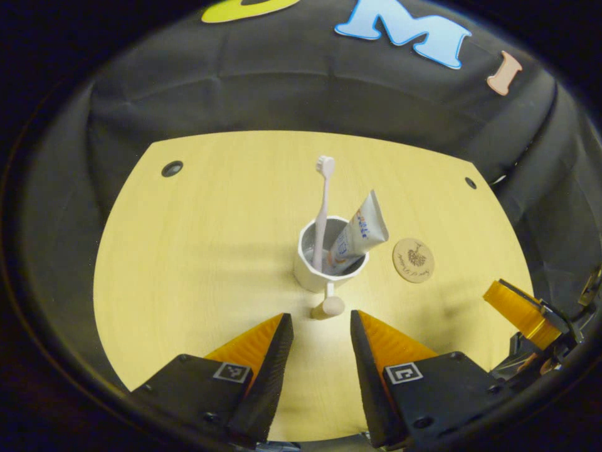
1. I'd like to know which is nearer the camera: the surface at (258, 124) or the surface at (231, 318). Tell me briefly.
I'd say the surface at (231, 318).
2. Estimate how far from the lens the surface at (307, 137) is. [millimetres] Tell me briefly.
499 millimeters.
3. From the surface at (231, 318), how far is the surface at (307, 137) (millimetres)? Tell me briefly.
Best guess: 508 millimeters.
4. What is the distance between the camera and the surface at (382, 186) (millimetres)? Tell me briefly.
429 millimeters, roughly.
5. checking depth order, the surface at (456, 140) or the surface at (464, 227) nearer the camera? Tell me briefly.
The surface at (464, 227) is nearer the lens.
